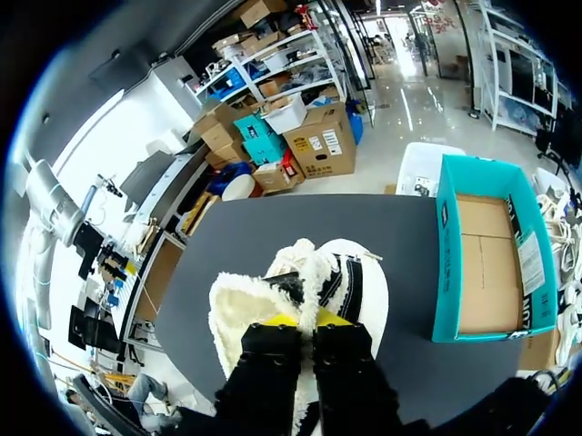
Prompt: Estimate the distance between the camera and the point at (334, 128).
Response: 52.6in.

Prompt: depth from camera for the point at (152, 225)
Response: 44.8in.

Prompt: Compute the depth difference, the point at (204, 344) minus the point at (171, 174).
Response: -66.7in.

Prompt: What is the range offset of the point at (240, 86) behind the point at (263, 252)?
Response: 60.6in.

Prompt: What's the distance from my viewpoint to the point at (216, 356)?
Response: 15.9in.

